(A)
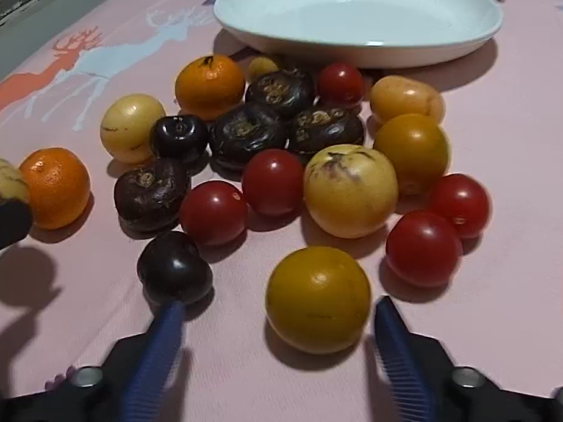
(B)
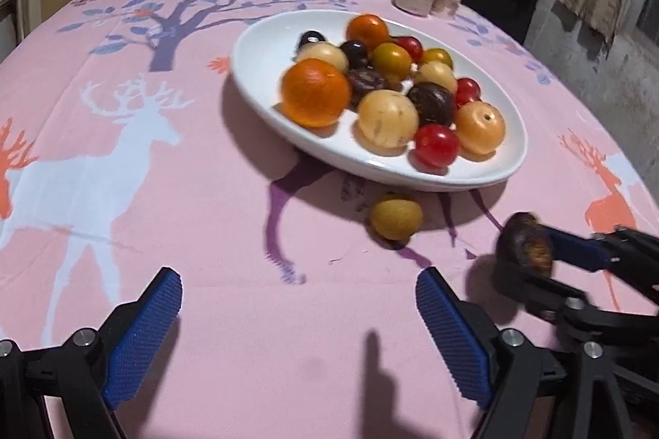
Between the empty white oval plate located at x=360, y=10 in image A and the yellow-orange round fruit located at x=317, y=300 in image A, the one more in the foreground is the yellow-orange round fruit.
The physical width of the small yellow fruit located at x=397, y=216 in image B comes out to 2.9 cm.
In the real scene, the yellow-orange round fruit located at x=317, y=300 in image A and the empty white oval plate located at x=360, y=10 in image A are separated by 31.4 cm, point to point.
